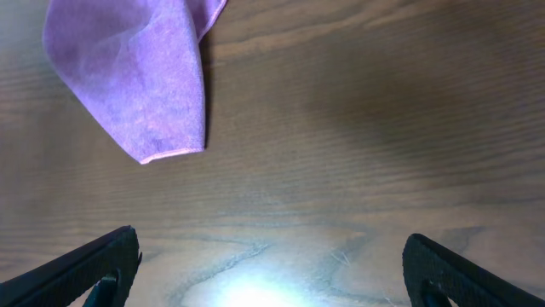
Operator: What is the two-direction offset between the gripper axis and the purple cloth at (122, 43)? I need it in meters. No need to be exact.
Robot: left: 0.17, up: 0.05
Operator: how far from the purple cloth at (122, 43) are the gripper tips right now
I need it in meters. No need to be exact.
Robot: 0.32
